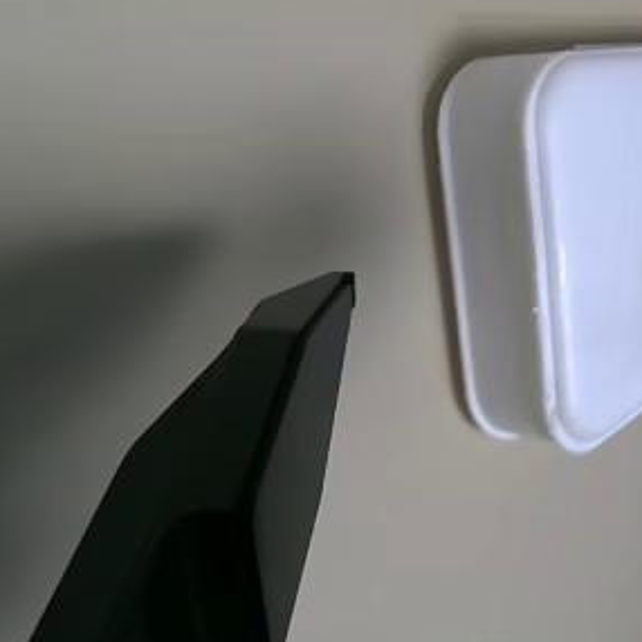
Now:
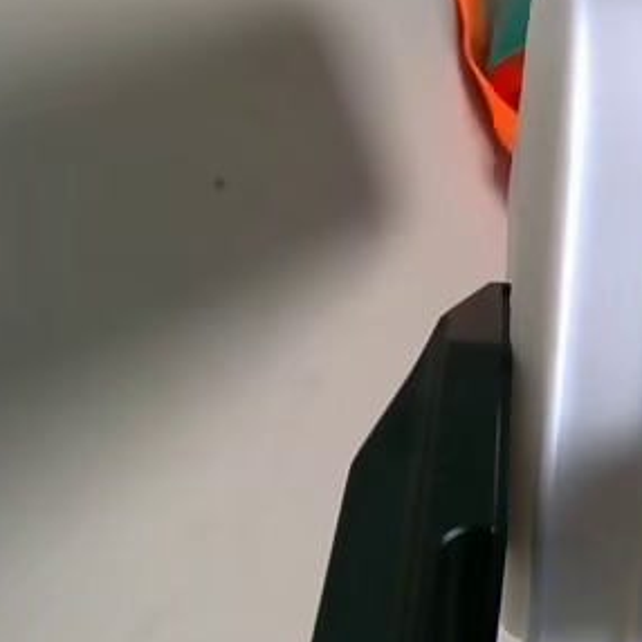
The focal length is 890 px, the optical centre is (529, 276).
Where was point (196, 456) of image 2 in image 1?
out of view
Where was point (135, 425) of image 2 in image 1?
out of view
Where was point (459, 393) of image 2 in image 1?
on the gripper
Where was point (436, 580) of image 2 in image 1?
on the gripper
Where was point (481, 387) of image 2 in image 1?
on the gripper
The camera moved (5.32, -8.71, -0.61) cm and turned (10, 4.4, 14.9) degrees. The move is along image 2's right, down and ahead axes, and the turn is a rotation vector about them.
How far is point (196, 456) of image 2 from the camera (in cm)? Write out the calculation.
In image 1: out of view, so can't triangulate
Depth by eye ~ 23.4 cm
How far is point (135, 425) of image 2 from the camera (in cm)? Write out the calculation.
In image 1: out of view, so can't triangulate
Depth by eye ~ 22.1 cm
